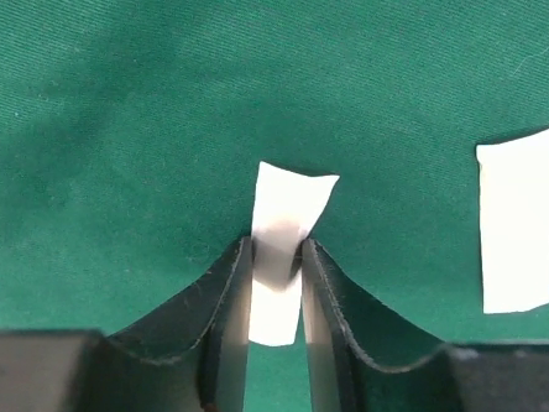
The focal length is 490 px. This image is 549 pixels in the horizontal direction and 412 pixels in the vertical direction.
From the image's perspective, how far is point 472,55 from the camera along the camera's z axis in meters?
0.113

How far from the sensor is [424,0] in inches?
4.14

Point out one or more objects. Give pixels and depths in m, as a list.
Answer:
- small white strip (283,208): 0.139 m

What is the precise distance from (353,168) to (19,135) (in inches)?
3.45

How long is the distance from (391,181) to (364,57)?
1.44 inches

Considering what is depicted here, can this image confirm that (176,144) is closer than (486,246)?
Yes

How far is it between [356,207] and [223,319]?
0.209ft

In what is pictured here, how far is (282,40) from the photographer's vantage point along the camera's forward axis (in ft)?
0.362

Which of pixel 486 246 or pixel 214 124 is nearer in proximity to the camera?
pixel 214 124

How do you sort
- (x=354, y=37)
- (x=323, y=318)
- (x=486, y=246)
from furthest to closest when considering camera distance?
(x=486, y=246), (x=354, y=37), (x=323, y=318)

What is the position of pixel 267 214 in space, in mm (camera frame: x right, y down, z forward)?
(-2, 2, 140)

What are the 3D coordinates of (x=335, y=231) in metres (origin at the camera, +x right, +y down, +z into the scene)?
(0.018, 0.008, 0.145)

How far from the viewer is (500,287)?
159 mm

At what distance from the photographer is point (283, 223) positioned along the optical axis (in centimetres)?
14.2

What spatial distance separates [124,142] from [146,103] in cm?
1.3

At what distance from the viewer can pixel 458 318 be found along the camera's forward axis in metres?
0.168

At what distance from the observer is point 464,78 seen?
116 millimetres

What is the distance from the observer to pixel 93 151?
0.419 feet
